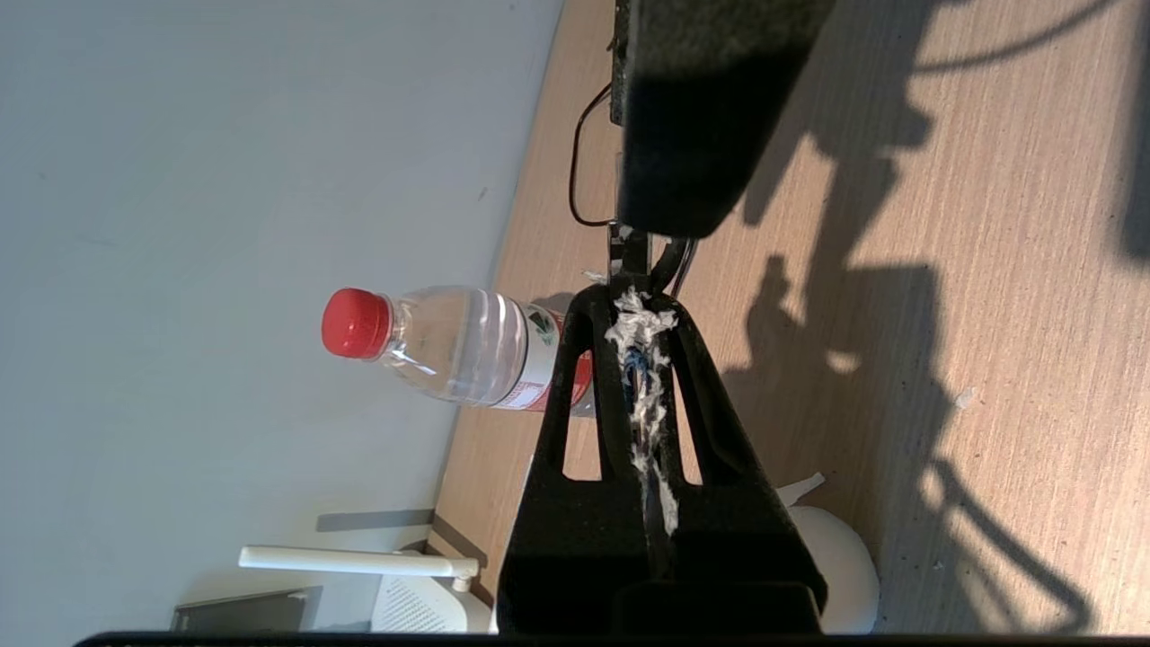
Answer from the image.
Q: Is the width of the red cap at x=356, y=323 above 10 mm? Yes or no?
A: yes
Q: distance camera the red cap at x=356, y=323
(in mm)
A: 267 mm
Q: What's the camera depth reading for the white router at x=413, y=603? (in mm)
A: 475 mm
